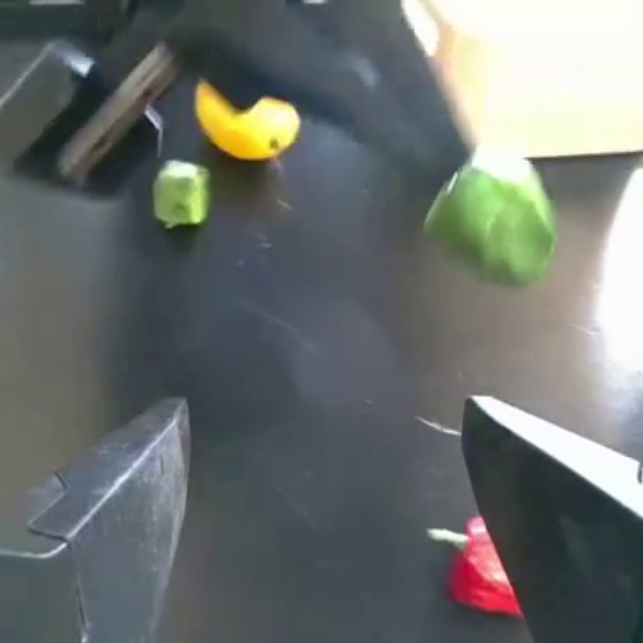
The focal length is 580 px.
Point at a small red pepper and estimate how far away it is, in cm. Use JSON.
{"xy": [479, 581], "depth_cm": 18.8}
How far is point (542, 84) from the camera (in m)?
0.326
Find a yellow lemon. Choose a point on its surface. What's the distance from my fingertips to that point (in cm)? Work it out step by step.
Where the fingertips would meet: at (339, 420), depth ≈ 10.9 cm
Yellow lemon: at (254, 134), depth ≈ 31.9 cm
Ahead = object depth − fingertip depth = 31.9 − 10.9 = 21.0 cm
Right of the fingertips ≈ -2.7 cm
Down from the fingertips ≈ -12.2 cm
Straight-line distance = √(ahead² + right² + down²) = √(21.0² + (-2.7)² + (-12.2)²) = 24.4 cm
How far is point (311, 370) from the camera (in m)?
0.256
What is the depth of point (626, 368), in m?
0.276
